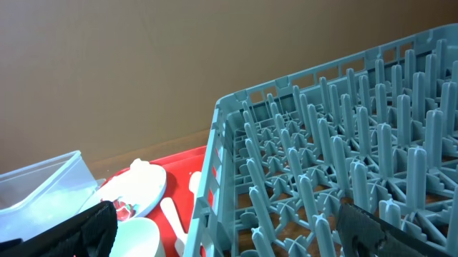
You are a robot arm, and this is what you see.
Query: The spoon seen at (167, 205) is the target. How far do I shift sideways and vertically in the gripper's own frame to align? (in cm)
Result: Left: 10.3 cm, down: 21.7 cm.
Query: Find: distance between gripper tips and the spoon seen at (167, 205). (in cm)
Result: About 33.5 cm.
